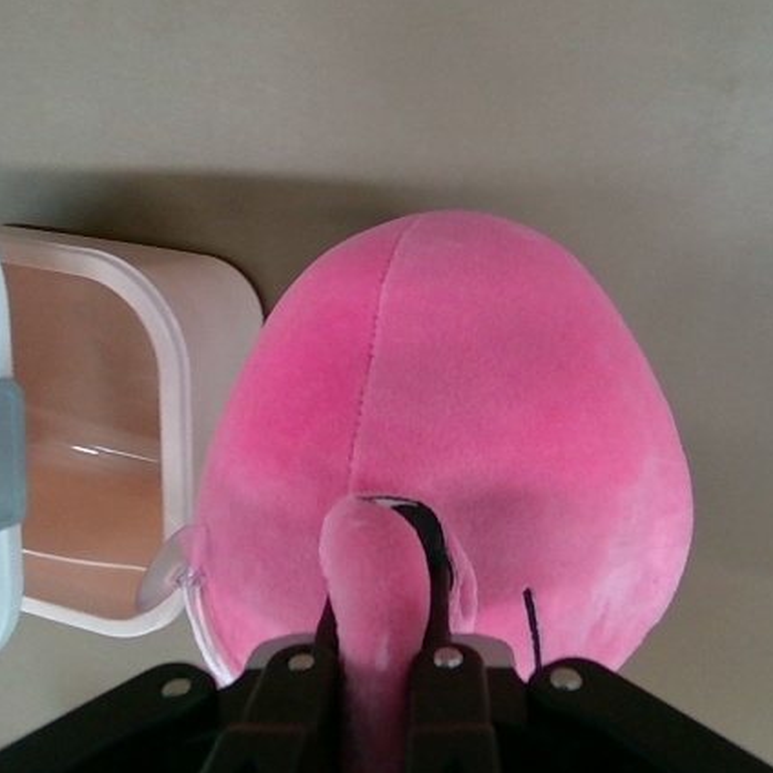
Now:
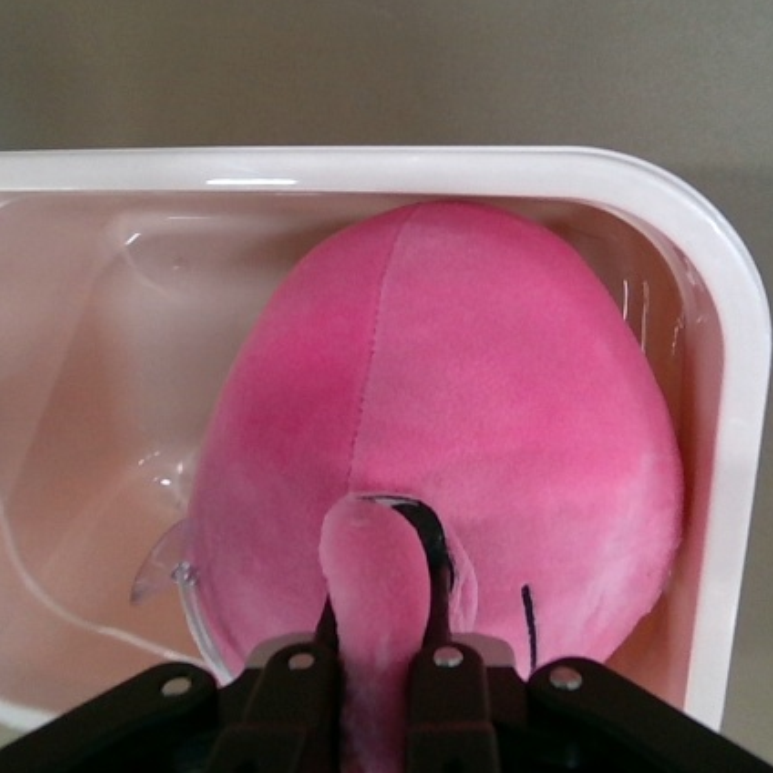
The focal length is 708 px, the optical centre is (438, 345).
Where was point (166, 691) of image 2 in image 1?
on the gripper
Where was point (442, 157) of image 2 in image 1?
[31, 249]
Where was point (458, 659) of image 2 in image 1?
on the gripper
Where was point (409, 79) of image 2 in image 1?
[133, 168]
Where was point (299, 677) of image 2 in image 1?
on the gripper
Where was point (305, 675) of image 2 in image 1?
on the gripper
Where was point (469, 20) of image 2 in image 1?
[166, 136]
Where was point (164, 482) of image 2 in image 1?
out of view
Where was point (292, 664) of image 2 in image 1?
on the gripper
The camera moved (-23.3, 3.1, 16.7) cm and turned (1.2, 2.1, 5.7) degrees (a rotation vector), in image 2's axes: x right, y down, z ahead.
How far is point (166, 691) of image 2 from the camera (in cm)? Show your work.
Same point in image 1: it moves with the camera, so can't triangulate
Depth by eye ≈ 10.7 cm
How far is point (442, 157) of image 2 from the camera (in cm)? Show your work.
Same point in image 1: (31, 249)
Lens distortion: small
Corrected for the turn = (31, 249) rotated by (-1.2, -2.1, -5.7) degrees = (-10, 305)
Disparity in x = -10 − 442 = -452 px
Pixels from centre = -10 − 438 = -448 px
Depth = (focal length × move right − pixels from centre × move ahead) ÷ disparity = (708 × (-23.3) − (-448) × 16.7) ÷ (-452) = (-16496.4 − (-7481.6)) ÷ (-452) = -9014.8 ÷ (-452) = 19.9 cm
